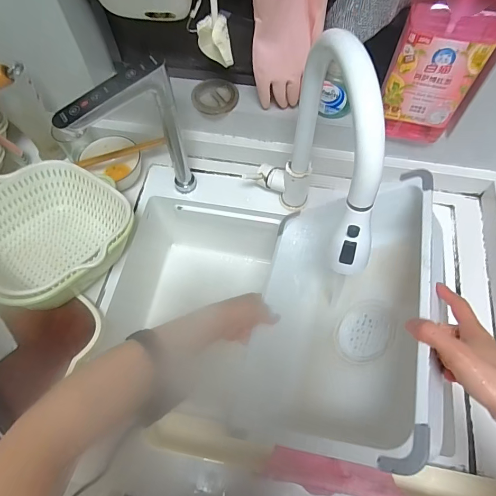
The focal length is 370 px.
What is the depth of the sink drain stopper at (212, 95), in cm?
66.1
